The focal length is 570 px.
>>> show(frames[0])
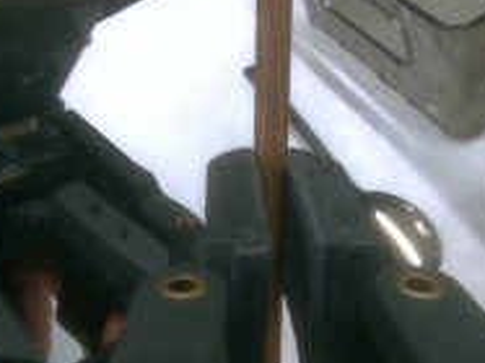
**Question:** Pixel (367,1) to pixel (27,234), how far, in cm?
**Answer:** ~20.5 centimeters

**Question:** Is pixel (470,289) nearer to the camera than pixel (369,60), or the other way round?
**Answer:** Pixel (470,289)

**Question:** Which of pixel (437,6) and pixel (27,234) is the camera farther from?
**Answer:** Pixel (437,6)

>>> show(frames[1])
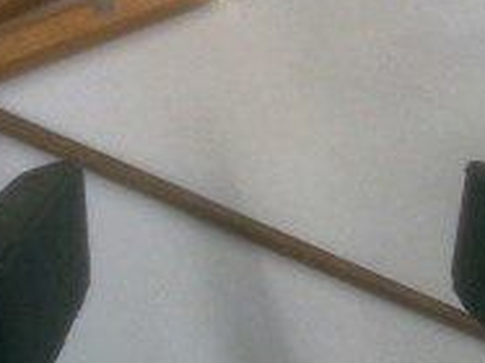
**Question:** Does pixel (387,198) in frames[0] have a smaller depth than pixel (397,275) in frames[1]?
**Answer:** No

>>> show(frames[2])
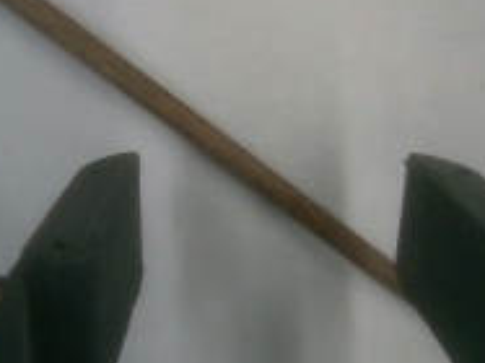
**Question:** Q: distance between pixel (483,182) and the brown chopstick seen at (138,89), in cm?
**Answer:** ~7.2 centimeters

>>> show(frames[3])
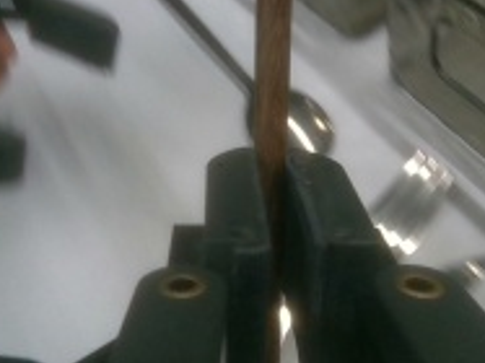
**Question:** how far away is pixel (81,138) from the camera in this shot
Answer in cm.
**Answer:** ~29.7 centimeters

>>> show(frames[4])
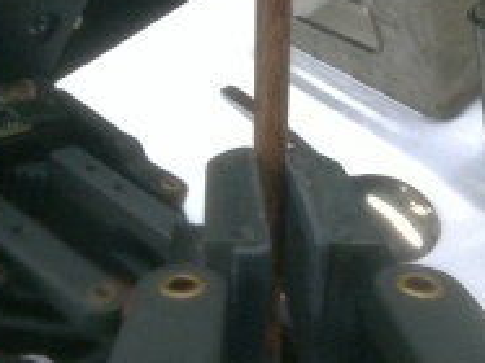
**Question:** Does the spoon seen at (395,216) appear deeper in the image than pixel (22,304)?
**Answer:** Yes

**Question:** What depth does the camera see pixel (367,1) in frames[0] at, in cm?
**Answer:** ~27.7 centimeters

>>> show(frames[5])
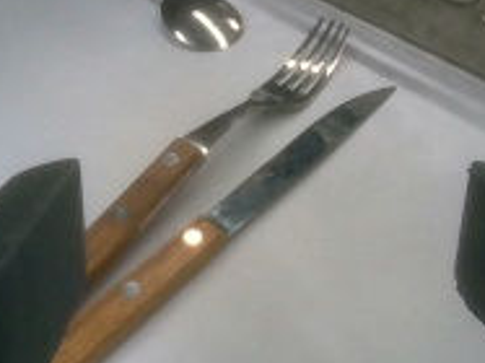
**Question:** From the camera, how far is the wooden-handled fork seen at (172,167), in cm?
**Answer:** ~20.1 centimeters

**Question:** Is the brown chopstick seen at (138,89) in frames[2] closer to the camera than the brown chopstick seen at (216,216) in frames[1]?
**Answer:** Yes

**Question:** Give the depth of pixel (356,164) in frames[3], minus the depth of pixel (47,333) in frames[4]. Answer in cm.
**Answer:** 14.7 centimeters

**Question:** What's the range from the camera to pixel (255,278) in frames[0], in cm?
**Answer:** ~7.4 centimeters

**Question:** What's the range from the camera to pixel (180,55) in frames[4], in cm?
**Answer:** ~41.9 centimeters

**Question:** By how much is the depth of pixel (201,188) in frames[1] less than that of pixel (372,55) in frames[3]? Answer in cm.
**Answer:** 11.2 centimeters

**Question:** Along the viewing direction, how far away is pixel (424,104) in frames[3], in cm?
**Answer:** ~26.2 centimeters

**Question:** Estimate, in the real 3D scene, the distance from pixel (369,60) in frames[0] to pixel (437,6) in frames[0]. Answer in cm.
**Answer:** ~6.4 centimeters

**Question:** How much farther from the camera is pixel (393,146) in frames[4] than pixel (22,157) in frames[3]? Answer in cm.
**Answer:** 11.4 centimeters

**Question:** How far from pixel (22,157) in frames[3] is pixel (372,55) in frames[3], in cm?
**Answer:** ~18.6 centimeters

